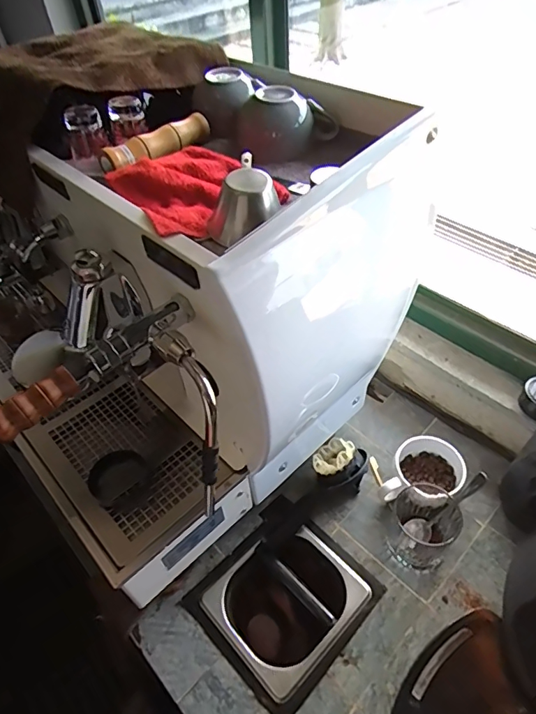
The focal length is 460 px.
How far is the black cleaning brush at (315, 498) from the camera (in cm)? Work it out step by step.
Edges: (260, 545), (367, 465)
Physical size parallel to the image plane ≈ 19.8 cm
Apparent size = √((367 − 260)² + (545 − 465)²) = 134 px
Distance = focal length × physical size ÷ apparent size = 460 × 19.8 ÷ 134 = 68.0 cm
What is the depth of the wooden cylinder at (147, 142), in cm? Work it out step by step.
Edges: (100, 165), (208, 122)
Physical size parallel to the image plane ≈ 13.5 cm
Apparent size = √((208 − 100)² + (165 − 122)²) = 116 px
Distance = focal length × physical size ÷ apparent size = 460 × 13.5 ÷ 116 = 53.5 cm
